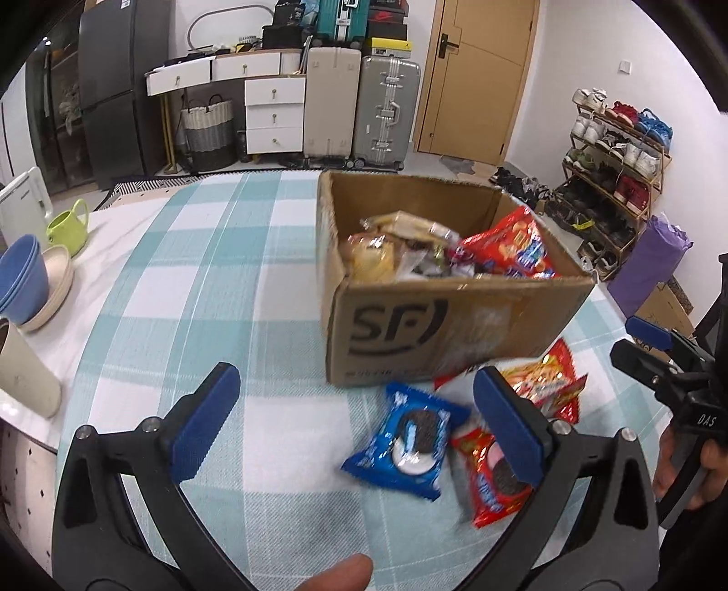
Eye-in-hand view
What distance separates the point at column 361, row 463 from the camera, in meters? 0.181 m
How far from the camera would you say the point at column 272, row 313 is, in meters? 0.306 m
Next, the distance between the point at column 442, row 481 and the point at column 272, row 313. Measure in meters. 0.248 m
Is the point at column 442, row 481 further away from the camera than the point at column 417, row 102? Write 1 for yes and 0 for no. 0
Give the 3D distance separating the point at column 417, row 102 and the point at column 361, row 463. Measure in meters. 2.976 m
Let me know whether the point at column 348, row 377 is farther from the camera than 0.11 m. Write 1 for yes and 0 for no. 1
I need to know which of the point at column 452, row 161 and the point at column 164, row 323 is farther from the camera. the point at column 452, row 161
